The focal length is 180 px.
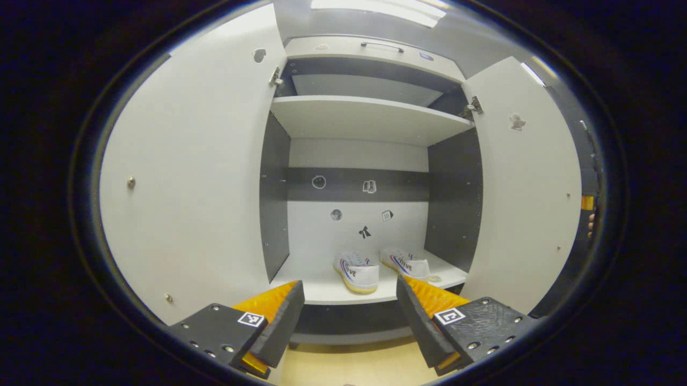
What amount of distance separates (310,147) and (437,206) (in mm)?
509

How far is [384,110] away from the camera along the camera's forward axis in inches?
14.24

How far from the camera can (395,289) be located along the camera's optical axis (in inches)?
13.39

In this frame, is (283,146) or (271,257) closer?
(271,257)

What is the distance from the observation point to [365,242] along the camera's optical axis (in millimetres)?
593

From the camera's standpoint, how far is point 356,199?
1.918 feet

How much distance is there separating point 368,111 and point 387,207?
37.1 centimetres

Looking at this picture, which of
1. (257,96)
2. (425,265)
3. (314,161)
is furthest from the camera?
(314,161)

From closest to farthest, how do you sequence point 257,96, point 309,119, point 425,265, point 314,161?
point 257,96
point 425,265
point 309,119
point 314,161

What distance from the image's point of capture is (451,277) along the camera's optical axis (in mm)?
342

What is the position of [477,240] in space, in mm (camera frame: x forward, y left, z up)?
(334, -354, -136)

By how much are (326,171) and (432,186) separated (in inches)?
15.50

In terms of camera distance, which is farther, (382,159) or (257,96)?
(382,159)

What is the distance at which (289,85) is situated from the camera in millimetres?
389

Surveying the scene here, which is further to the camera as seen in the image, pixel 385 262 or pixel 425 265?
pixel 385 262

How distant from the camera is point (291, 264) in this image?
494 mm

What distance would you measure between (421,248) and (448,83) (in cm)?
69.4

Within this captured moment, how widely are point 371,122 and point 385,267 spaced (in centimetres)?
48.7

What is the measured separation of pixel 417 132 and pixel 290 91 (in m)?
0.420

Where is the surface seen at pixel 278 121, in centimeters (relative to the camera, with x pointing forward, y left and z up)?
(40.7, 17.9, 22.7)

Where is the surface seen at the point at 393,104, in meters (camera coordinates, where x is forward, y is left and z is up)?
(0.335, -0.115, 0.239)

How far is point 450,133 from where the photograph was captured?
432mm

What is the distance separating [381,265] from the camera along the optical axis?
49.3cm
